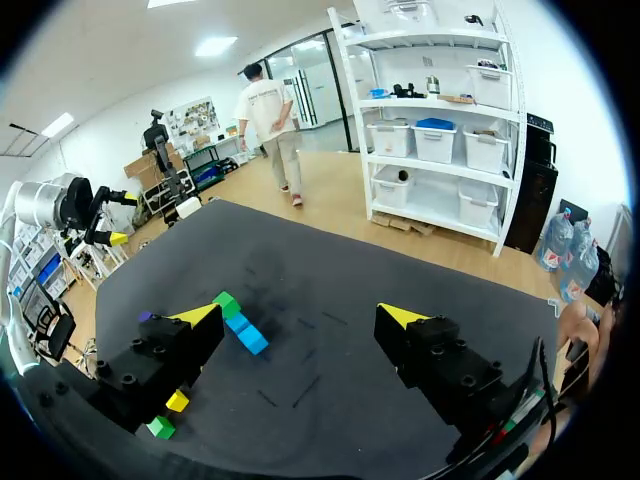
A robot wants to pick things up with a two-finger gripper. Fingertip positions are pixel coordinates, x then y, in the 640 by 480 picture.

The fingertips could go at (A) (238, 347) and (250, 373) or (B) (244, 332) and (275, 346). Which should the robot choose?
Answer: B

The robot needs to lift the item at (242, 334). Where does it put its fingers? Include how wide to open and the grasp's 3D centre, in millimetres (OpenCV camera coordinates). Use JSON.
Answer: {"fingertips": [[244, 352], [268, 332]], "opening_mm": 52, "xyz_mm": [-78, 171, 292]}

